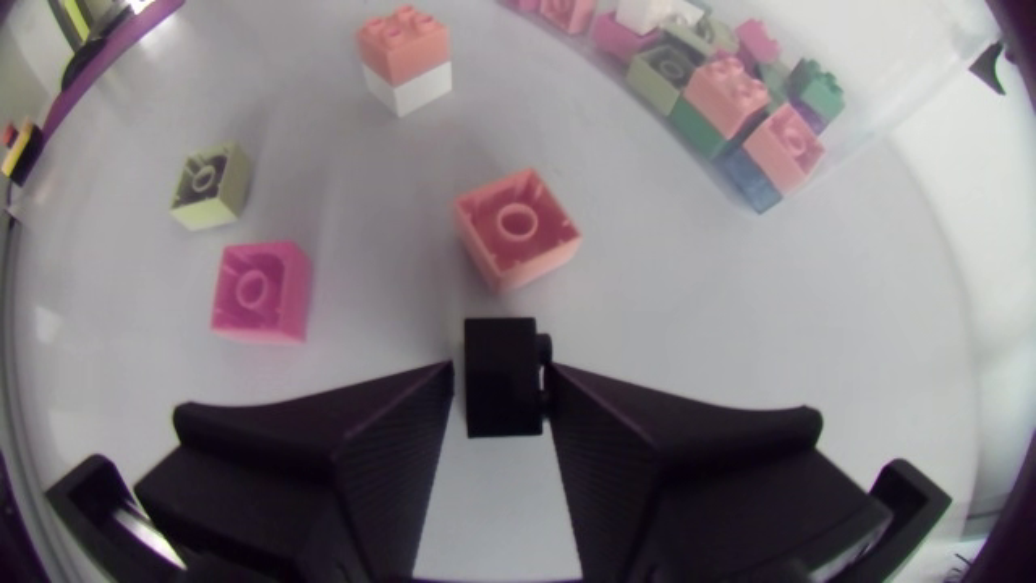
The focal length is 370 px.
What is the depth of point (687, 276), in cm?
14.0
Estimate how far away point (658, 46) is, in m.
0.147
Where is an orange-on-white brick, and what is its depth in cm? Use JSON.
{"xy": [405, 59], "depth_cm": 13.2}
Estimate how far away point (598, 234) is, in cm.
14.3
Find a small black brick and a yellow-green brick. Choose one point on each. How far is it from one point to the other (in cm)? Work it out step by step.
Small black brick: at (504, 376), depth ≈ 9.7 cm
Yellow-green brick: at (212, 183), depth ≈ 11.6 cm
Gap across the image ≈ 13.9 cm
Depth gap = 11.6 - 9.7 = 1.9 cm
Straight-line distance = sqrt(gap across the image^2 + depth gap^2) = sqrt(13.9^2 + 1.9^2) = 14.0 cm
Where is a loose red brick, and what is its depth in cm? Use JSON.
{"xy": [518, 230], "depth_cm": 12.2}
